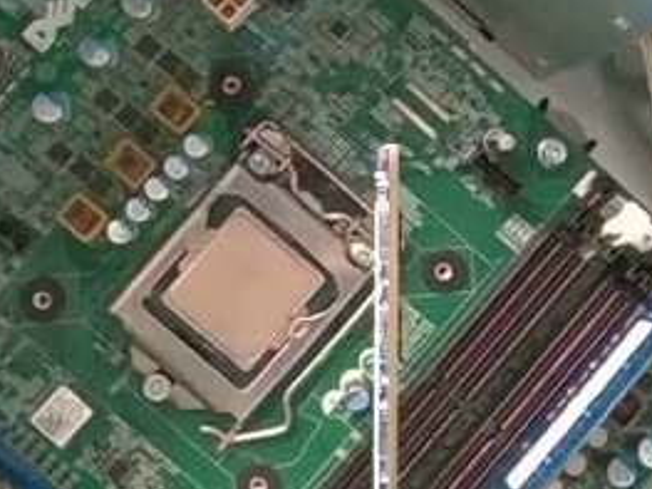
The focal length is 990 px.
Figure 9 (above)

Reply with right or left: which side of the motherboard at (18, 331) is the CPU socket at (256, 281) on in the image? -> right
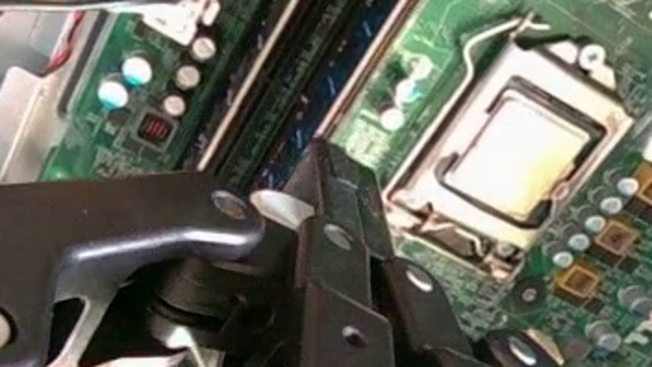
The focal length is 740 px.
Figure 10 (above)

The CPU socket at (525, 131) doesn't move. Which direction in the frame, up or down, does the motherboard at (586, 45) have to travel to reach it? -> down
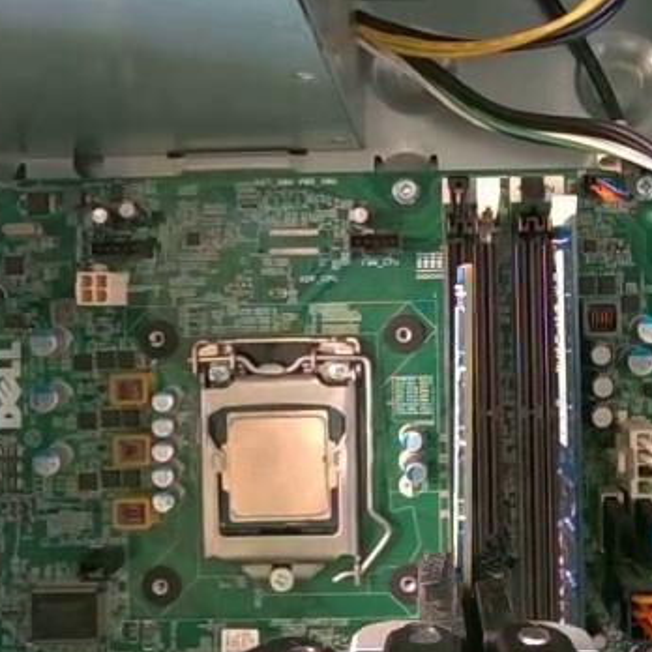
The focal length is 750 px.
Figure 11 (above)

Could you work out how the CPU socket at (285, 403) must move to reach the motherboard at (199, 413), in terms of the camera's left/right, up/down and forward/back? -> left by 1.0 inches; down by 0.1 inches; forward by 0.1 inches
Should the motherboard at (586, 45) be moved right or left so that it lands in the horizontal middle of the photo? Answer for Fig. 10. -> left
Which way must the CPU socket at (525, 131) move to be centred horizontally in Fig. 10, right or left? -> left
